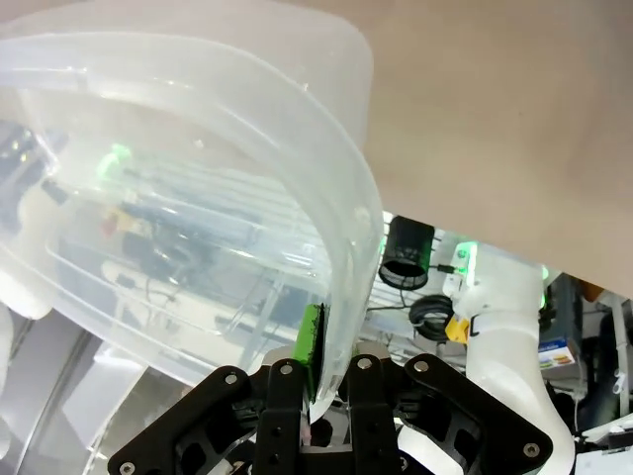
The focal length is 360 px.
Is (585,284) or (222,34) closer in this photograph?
(222,34)

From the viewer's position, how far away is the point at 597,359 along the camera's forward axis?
1727 mm

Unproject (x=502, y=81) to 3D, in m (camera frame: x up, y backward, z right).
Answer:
(0.130, -0.238, 0.147)

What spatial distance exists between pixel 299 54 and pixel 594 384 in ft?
7.707

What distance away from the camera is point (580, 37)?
0.181 meters

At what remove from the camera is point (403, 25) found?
231 millimetres

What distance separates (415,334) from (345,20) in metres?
0.770

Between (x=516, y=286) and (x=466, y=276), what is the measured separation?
0.291ft

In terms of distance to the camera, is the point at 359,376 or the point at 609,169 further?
the point at 609,169

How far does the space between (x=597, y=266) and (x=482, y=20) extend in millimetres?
322

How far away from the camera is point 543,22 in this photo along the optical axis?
0.186 m

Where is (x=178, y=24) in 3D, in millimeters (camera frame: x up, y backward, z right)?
(207, -275, -129)

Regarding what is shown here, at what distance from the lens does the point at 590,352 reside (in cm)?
185.3

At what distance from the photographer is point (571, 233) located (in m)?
0.323

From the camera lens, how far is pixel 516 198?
0.320 m

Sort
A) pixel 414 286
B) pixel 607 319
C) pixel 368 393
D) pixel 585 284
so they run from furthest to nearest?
1. pixel 607 319
2. pixel 585 284
3. pixel 414 286
4. pixel 368 393

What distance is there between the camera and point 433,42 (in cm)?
23.3

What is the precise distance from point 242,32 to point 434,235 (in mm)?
433

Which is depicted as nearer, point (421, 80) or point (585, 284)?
point (421, 80)

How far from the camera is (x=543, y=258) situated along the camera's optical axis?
36.7 centimetres

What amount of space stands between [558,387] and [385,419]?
8.969 ft

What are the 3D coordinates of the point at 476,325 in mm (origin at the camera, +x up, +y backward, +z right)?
(-112, -466, 225)

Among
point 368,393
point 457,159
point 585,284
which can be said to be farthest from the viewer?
point 585,284
